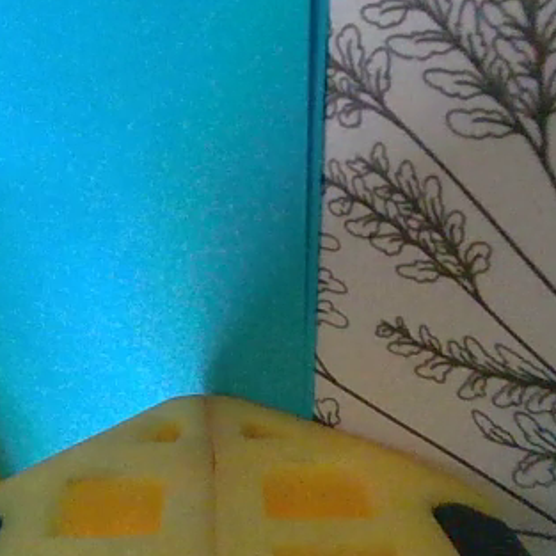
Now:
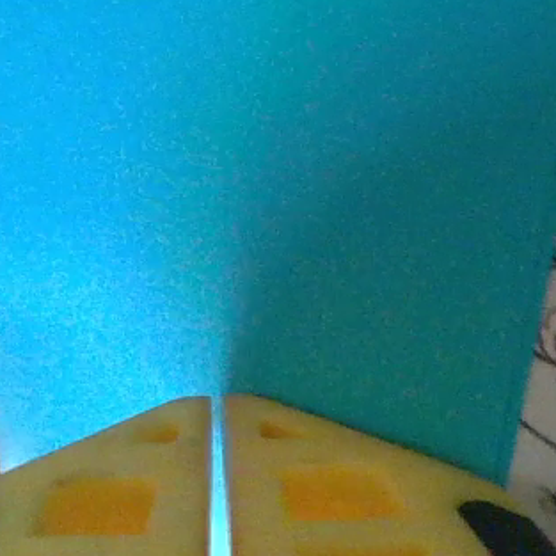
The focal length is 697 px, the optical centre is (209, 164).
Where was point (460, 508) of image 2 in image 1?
on the gripper
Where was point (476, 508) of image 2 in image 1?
on the gripper
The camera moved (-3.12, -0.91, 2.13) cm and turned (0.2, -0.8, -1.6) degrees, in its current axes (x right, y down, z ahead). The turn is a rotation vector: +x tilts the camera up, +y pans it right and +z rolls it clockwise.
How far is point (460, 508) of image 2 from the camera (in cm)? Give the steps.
Same point in image 1: it moves with the camera, so can't triangulate
Estimated depth ≈ 6.2 cm
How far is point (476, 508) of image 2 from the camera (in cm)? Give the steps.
Same point in image 1: it moves with the camera, so can't triangulate
Estimated depth ≈ 6.2 cm
